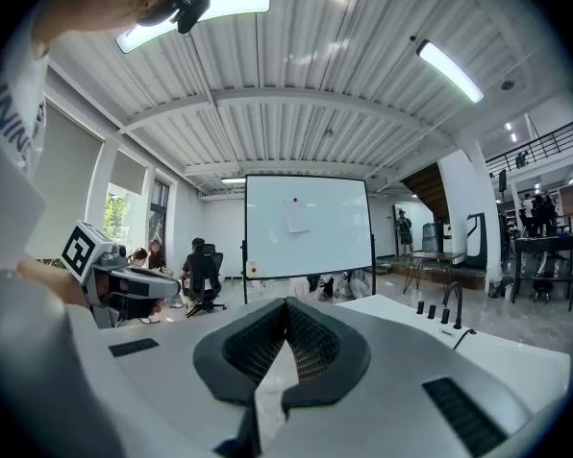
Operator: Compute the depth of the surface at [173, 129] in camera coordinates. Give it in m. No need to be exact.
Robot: Roughly 1.68 meters
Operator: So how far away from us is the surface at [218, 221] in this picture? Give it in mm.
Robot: Roughly 4102 millimeters
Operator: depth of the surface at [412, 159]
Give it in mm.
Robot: Roughly 2689 millimeters
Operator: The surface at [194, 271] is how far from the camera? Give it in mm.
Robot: Roughly 1612 millimeters
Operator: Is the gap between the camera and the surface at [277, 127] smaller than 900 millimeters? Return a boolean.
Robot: False
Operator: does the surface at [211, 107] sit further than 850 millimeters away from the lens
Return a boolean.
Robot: True
